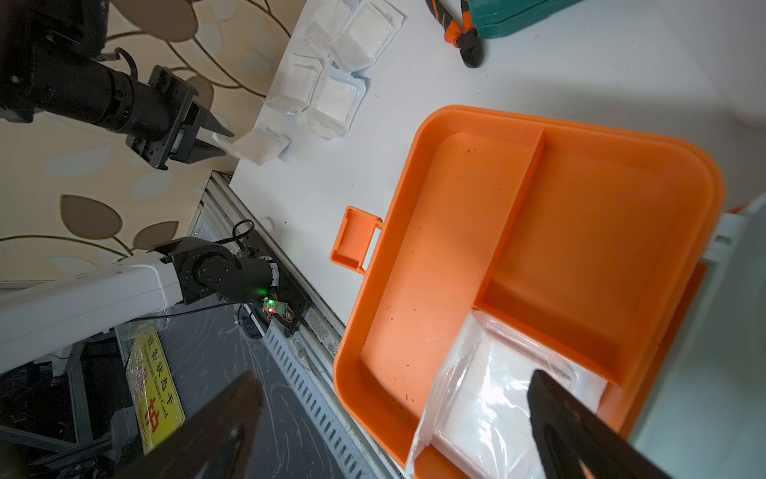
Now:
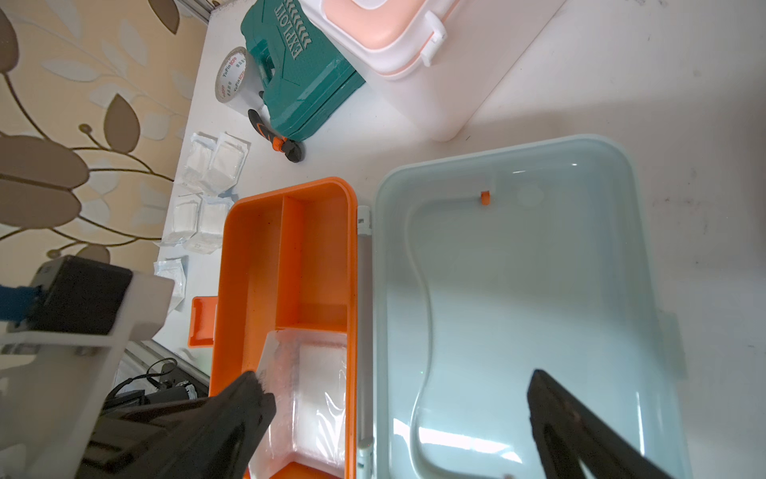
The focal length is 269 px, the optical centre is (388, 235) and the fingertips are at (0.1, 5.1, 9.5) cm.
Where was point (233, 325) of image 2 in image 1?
[387, 259]
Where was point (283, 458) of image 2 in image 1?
[429, 439]
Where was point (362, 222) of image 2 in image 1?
[725, 243]
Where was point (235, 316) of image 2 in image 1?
[391, 250]
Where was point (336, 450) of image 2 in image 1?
[505, 475]
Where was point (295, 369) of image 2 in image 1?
[469, 353]
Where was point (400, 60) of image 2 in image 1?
out of view
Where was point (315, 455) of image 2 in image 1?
[468, 460]
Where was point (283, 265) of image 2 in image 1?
[502, 226]
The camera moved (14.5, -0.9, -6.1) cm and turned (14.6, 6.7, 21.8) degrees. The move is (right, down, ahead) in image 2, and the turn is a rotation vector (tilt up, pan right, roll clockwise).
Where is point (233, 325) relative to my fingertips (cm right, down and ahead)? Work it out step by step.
Same point in image 1: (387, 259)
Lens distortion: small
With the camera's turn undone = (387, 259) rotated by (-14.6, -6.7, -21.8) degrees = (378, 335)
Parallax in x = 378 − 233 = 145 px
Pixels from centre = 378 − 388 = -10 px
Depth = (focal length × move right − pixels from centre × move ahead) / parallax = (269 × 14.5 − (-10) × (-6.1)) / 145 = (3900.5 − 61) / 145 = 3839.5 / 145 = 26.5 cm
Right of the camera ≈ -15.3 cm
Down from the camera ≈ 8.3 cm
Offset = (right, down, depth) − fingertips = (-15.3, 8.3, 26.5) − (0.1, 5.1, 9.5) = (-15.4, 3.2, 17.0) cm
Between the fingers? no
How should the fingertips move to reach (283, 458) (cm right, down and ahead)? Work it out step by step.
Same point in image 1: (429, 439)
Lens distortion: small
With the camera's turn undone = (429, 439) rotated by (-14.6, -6.7, -21.8) degrees = (508, 530)
Parallax in x = 508 − 283 = 225 px
Pixels from centre = 508 − 388 = 120 px
Depth = (focal length × move right − pixels from centre × move ahead) / parallax = (269 × 14.5 − 120 × (-6.1)) / 225 = (3900.5 − (-732)) / 225 = 4632.5 / 225 = 20.6 cm
Right of the camera ≈ -8.1 cm
Down from the camera ≈ 16.0 cm
Offset = (right, down, depth) − fingertips = (-8.1, 16.0, 20.6) − (0.1, 5.1, 9.5) = (-8.2, 10.9, 11.1) cm
Between the fingers? no
